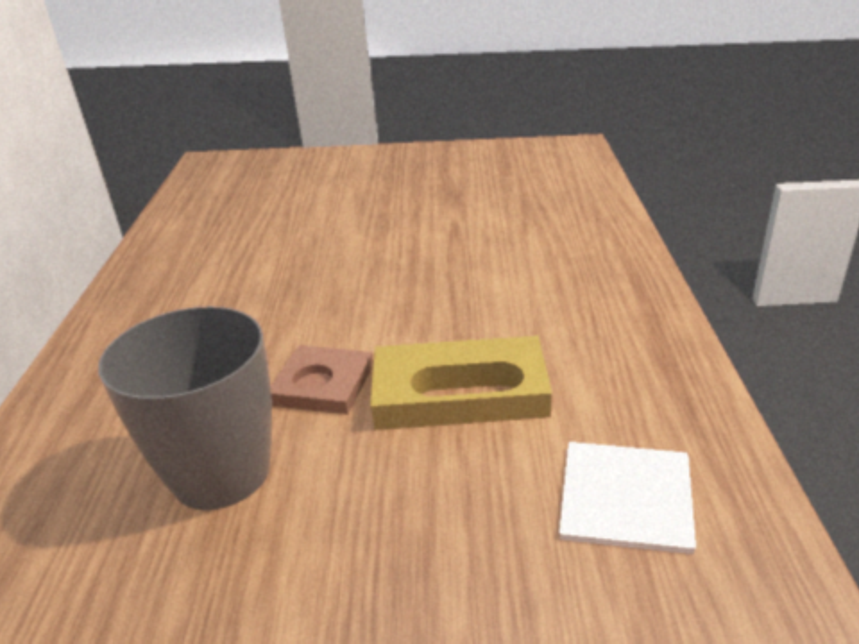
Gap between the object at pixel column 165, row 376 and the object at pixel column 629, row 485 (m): 0.207
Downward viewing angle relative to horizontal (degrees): 34
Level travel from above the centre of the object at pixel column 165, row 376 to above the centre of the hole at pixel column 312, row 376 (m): 0.107
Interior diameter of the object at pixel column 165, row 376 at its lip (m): 0.097
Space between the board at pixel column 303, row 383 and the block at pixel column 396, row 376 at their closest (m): 0.005
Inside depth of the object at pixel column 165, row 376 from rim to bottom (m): 0.107
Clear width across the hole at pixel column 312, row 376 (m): 0.033
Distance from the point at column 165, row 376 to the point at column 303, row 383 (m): 0.118
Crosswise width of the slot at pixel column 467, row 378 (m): 0.039
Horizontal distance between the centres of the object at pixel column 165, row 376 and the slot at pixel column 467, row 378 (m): 0.193
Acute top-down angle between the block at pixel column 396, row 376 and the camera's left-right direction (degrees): 1
